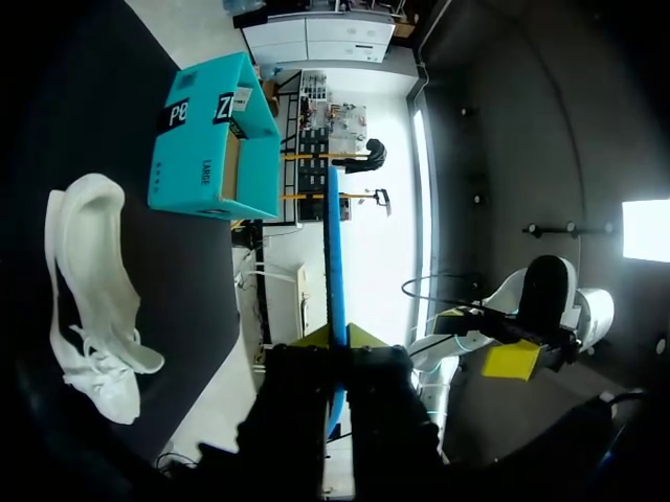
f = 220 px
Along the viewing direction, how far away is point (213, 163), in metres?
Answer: 0.26
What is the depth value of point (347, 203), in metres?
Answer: 2.88
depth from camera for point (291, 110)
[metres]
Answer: 2.94
